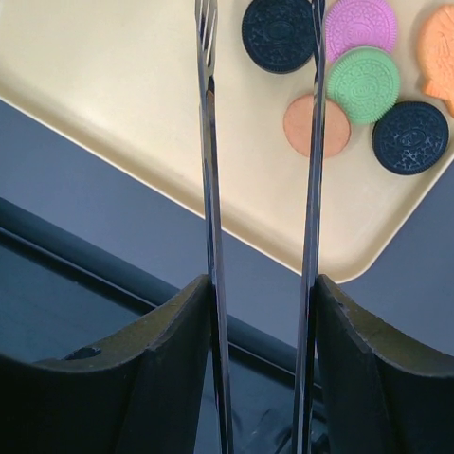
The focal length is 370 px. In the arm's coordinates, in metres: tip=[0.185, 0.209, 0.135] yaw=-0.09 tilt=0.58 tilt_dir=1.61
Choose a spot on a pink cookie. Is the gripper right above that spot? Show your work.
Pink cookie: at (357, 23)
Going straight down, the gripper lands at: (279, 208)
Gap right in the image: about 0.045 m
Gap up in the image: about 0.116 m
Image right, in the arm's axes = (cos(yaw), sin(yaw)) = (cos(-0.09), sin(-0.09)) = (0.996, -0.090)
Image up, in the arm's axes = (-sin(yaw), cos(yaw)) = (0.090, 0.996)
Move = gap right * image right + gap up * image up = 0.045 * (0.996, -0.090) + 0.116 * (0.090, 0.996) = (0.055, 0.111) m
Goal = tip + move = (0.185, 0.209) + (0.055, 0.111) = (0.240, 0.320) m
Length of the move = sqrt(0.055^2 + 0.111^2) = 0.124 m
Lined up (within 0.02 m)? 0.124 >= 0.02, so no
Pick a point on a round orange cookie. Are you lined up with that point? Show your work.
Round orange cookie: at (298, 116)
Going straight down, the gripper lands at: (279, 208)
Gap right in the image: about 0.011 m
Gap up in the image: about 0.064 m
Image right, in the arm's axes = (cos(yaw), sin(yaw)) = (cos(-0.09), sin(-0.09)) = (0.996, -0.090)
Image up, in the arm's axes = (-sin(yaw), cos(yaw)) = (0.090, 0.996)
Move = gap right * image right + gap up * image up = 0.011 * (0.996, -0.090) + 0.064 * (0.090, 0.996) = (0.017, 0.063) m
Goal = tip + move = (0.185, 0.209) + (0.017, 0.063) = (0.202, 0.272) m
Length of the move = sqrt(0.017^2 + 0.063^2) = 0.065 m
Lined up (within 0.02 m)? 0.065 >= 0.02, so no
